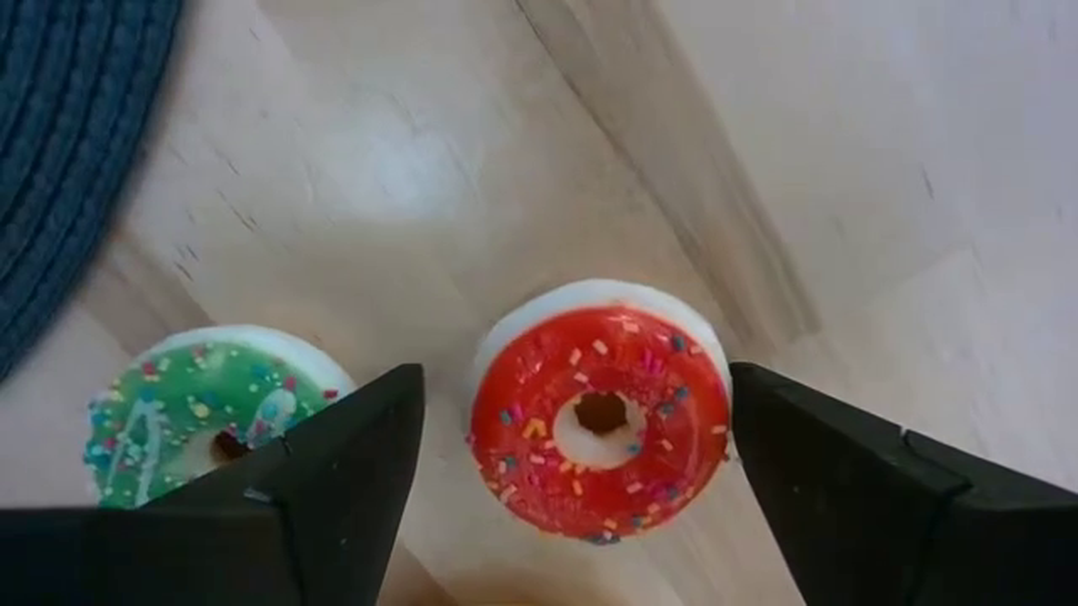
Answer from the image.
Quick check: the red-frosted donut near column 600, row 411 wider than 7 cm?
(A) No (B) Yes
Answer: A
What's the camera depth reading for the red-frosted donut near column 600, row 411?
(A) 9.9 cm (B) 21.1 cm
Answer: A
